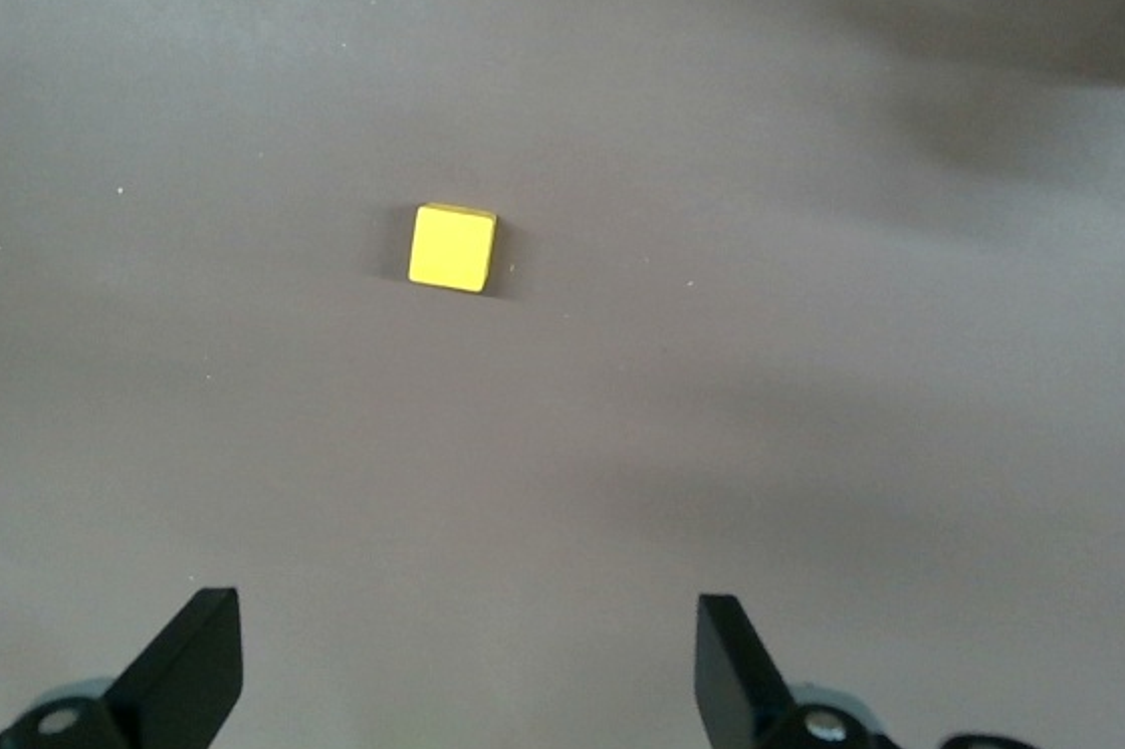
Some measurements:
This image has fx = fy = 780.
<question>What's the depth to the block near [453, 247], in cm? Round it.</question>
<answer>51 cm</answer>
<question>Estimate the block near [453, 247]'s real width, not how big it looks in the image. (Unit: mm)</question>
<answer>51 mm</answer>
